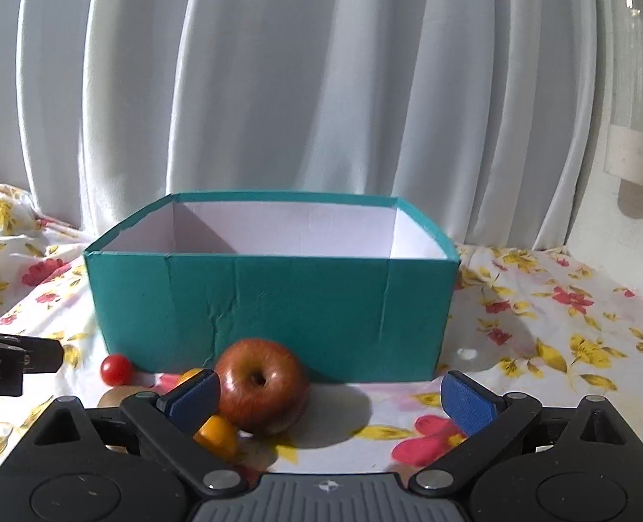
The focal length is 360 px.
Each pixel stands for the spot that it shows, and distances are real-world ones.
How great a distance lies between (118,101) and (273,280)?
42.4cm

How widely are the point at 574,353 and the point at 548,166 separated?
0.39 metres

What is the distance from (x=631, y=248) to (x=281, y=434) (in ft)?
1.98

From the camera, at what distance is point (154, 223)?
0.38 metres

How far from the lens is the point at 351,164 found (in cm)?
53.4

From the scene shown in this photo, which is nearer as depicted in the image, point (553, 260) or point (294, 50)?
point (294, 50)

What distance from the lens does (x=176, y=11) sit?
1.335 ft

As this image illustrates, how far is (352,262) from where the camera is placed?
0.24 m

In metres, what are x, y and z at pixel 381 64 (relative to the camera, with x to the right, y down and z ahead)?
(0.086, -0.289, 0.467)

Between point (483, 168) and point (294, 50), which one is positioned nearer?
point (294, 50)

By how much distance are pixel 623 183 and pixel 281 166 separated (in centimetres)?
58.4

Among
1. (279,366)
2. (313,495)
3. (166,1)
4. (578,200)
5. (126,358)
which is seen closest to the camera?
(313,495)

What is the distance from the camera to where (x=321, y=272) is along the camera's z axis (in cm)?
23.8

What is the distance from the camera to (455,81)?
18.71 inches

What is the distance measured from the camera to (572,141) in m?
0.52

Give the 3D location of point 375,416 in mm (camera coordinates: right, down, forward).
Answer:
(40, 113, 245)

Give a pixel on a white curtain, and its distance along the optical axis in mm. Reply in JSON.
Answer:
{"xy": [275, 83], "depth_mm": 476}

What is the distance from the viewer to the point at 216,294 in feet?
0.79
